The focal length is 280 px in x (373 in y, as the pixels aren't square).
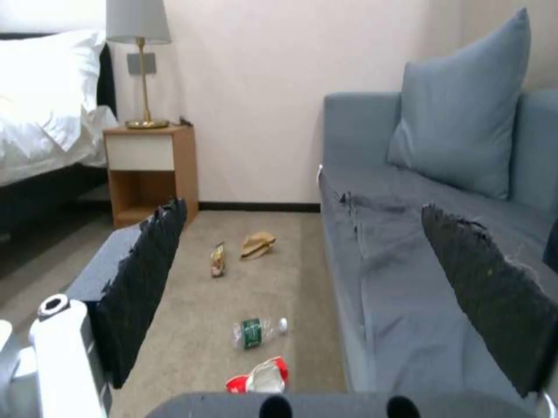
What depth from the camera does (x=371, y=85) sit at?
1.732m

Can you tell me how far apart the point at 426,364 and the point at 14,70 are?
214.4cm

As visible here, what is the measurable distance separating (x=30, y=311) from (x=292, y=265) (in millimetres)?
1042

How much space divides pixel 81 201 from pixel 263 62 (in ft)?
4.838

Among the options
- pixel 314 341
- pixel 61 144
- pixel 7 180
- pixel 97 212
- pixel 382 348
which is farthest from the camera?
pixel 97 212

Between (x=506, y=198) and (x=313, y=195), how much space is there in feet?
3.498

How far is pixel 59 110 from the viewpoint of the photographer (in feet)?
4.133

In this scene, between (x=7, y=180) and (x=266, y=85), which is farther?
(x=266, y=85)

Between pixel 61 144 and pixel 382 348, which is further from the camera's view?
pixel 61 144

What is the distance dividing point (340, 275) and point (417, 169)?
2.890ft

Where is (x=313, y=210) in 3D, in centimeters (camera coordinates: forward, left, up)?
(193.0, -22.9, 0.4)

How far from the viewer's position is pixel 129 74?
1814 millimetres

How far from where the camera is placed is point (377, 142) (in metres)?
1.627

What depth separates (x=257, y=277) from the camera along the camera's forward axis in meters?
1.272

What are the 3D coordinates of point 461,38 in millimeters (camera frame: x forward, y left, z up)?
(1637, -1055, 756)

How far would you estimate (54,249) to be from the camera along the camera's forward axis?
4.793 ft

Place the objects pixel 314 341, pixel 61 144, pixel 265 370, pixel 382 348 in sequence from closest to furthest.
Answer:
pixel 382 348, pixel 265 370, pixel 314 341, pixel 61 144

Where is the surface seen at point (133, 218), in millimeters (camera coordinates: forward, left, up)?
(1634, 848, -32)

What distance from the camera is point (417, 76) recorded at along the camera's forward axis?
1.422 metres

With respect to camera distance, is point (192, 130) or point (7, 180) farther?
point (192, 130)

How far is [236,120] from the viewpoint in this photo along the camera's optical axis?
72.28 inches

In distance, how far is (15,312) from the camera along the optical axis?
1.044 meters

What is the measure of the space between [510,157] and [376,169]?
1.785 feet
